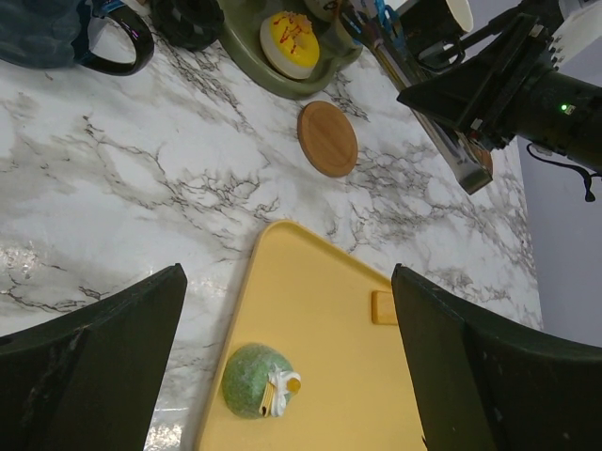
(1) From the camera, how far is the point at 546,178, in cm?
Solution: 85.2
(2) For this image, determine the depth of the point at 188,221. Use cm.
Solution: 29.3
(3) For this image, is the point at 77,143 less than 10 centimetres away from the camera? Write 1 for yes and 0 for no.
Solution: 0
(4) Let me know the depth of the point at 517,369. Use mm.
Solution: 64
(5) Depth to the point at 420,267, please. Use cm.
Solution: 49.6
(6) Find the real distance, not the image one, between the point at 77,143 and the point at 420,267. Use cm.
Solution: 41.3
